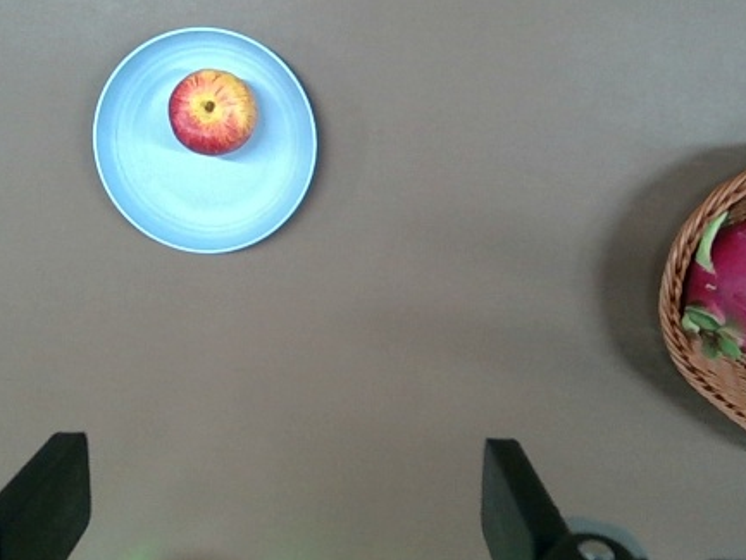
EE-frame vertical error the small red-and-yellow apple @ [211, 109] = Up: 12.2 cm
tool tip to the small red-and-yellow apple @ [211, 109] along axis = 39.1 cm
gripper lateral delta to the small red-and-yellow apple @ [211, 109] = Left: 8.7 cm
